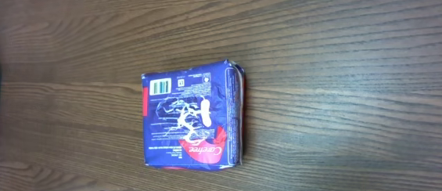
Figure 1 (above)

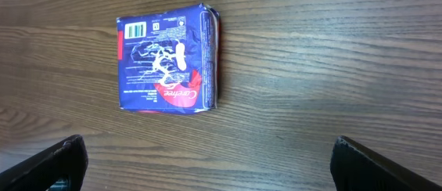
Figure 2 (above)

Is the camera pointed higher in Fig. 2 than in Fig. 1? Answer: No.
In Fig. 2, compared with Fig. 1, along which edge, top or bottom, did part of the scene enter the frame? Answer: Bottom.
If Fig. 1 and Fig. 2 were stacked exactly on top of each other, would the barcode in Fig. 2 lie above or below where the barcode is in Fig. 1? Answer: Above.
